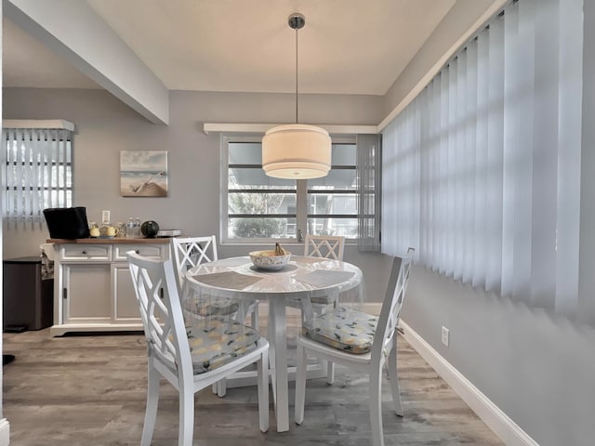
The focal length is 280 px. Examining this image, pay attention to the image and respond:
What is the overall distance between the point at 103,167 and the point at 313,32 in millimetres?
2651

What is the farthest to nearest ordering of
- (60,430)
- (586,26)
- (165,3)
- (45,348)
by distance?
(45,348)
(165,3)
(60,430)
(586,26)

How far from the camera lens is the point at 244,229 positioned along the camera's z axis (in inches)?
132

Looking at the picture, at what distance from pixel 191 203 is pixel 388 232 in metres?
2.21

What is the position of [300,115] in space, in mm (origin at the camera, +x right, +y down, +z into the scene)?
(38, -1241, 3229)

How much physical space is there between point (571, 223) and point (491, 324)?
730mm

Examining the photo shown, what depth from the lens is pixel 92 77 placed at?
6.88ft

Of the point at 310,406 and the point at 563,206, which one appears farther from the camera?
the point at 310,406

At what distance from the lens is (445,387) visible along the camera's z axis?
1.84 m

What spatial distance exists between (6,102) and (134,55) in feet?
6.29

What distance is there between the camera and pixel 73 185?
10.2ft

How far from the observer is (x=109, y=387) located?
185 cm

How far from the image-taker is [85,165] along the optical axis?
3127mm

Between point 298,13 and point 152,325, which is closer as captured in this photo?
point 152,325

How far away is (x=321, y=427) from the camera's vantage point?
1.49 meters

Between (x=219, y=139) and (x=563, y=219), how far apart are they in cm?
302

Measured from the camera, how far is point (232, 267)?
1854 mm

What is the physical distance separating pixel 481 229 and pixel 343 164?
6.79 feet

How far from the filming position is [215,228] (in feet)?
10.6

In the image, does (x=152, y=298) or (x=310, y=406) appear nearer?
(x=152, y=298)

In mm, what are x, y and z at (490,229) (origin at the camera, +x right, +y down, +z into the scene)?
(981, 31, 1420)

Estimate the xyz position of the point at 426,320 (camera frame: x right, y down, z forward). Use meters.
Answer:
(1.03, 0.78, 2.24)

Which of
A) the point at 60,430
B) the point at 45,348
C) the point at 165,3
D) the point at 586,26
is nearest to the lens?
the point at 586,26
